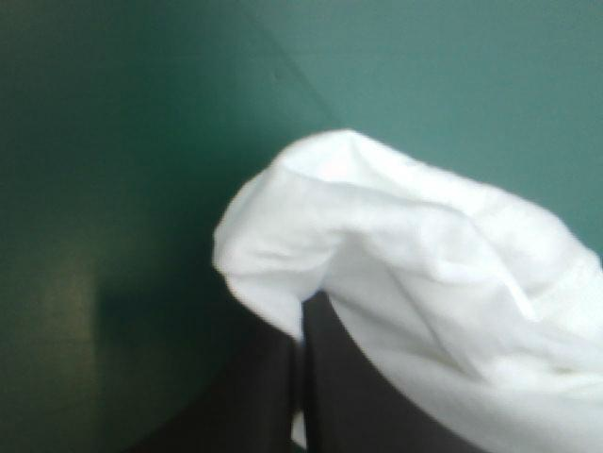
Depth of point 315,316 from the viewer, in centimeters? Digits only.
10.1
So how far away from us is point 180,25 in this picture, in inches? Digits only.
4.6
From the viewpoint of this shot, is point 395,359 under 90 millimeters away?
no
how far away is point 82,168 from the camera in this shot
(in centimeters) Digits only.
11.8
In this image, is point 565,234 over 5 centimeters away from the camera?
yes
